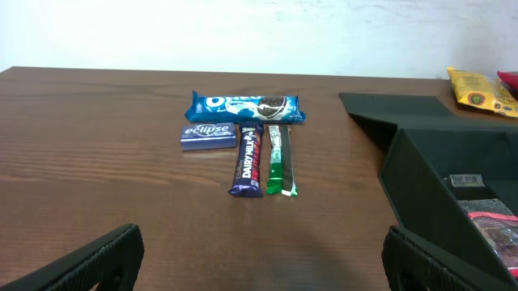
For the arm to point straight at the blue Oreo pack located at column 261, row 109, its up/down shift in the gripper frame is 6 cm down.
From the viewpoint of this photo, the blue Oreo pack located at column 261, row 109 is 41 cm away.
